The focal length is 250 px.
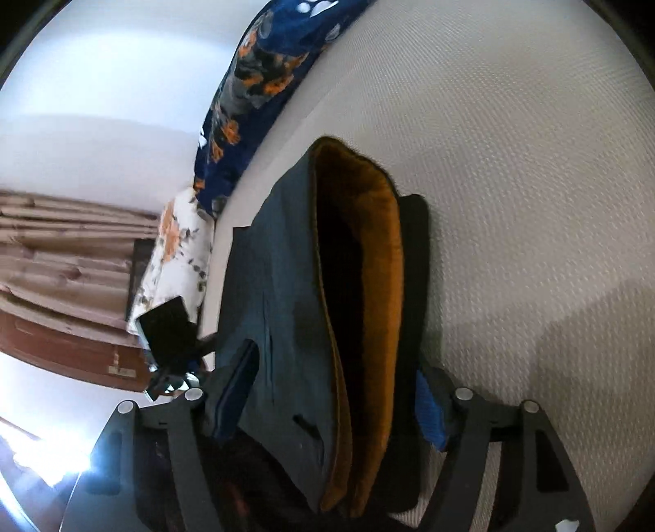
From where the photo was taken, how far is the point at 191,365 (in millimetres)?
320

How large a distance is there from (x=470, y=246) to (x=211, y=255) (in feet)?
2.811

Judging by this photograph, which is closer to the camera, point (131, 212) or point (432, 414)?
point (432, 414)

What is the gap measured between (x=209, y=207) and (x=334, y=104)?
69.4 centimetres

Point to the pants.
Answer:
[295,295]

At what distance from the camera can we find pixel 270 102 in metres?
0.412

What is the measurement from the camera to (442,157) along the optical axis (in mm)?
123

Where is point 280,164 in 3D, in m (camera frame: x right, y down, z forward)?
(-0.069, -0.170, 0.345)

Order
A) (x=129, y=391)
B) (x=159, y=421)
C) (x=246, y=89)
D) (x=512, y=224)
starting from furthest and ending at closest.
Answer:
(x=129, y=391) > (x=246, y=89) > (x=512, y=224) > (x=159, y=421)

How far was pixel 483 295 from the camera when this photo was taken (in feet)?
0.320

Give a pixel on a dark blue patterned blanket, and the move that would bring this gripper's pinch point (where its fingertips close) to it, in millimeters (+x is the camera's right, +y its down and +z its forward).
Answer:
(262,82), offset (-126, -418, 240)

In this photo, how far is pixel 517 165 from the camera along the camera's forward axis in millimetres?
86

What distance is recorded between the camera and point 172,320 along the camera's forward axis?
0.317 meters

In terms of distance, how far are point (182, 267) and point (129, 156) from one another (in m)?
0.536

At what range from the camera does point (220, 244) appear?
678 mm

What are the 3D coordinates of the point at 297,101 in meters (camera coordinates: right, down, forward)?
(-0.052, -0.309, 0.360)

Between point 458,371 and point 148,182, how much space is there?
4.133 ft

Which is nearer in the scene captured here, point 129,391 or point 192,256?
point 192,256

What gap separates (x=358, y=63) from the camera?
8.29 inches
